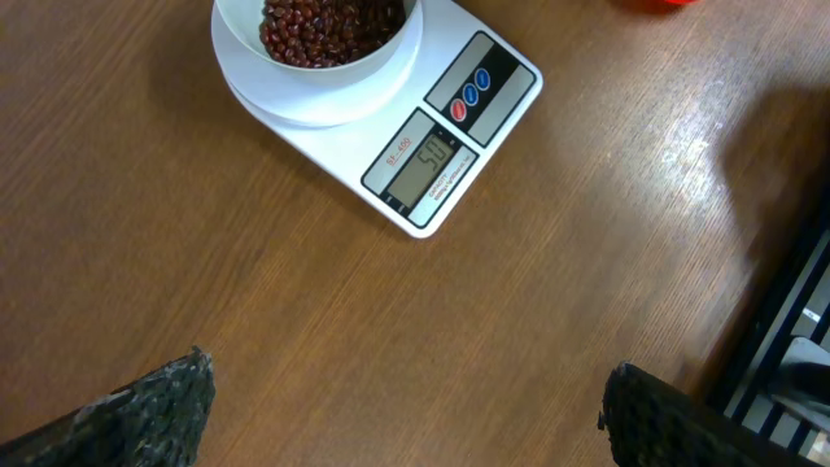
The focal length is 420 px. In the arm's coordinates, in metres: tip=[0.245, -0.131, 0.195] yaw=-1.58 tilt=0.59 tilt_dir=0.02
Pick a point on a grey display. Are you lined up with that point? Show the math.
Grey display: pixel (422, 169)
Going straight down, the gripper lands at: (419, 320)
Gap right in the picture ≈ 0.001 m
Gap up in the picture ≈ 0.104 m
Picture right, in the arm's axes = (cos(yaw), sin(yaw)) = (cos(-1.58), sin(-1.58)) = (-0.009, -1.000)
Picture up, in the arm's axes = (-sin(yaw), cos(yaw)) = (1.000, -0.009)
Move = gap right * picture right + gap up * picture up = 0.001 * (-0.009, -1.000) + 0.104 * (1.000, -0.009) = (0.104, -0.002) m
New position = tip + move = (0.245, -0.131) + (0.104, -0.002) = (0.349, -0.133) m
Distance to move = sqrt(0.104^2 + (-0.002)^2) = 0.104 m
Lined up (within 0.02 m)? 0.104 >= 0.02, so no
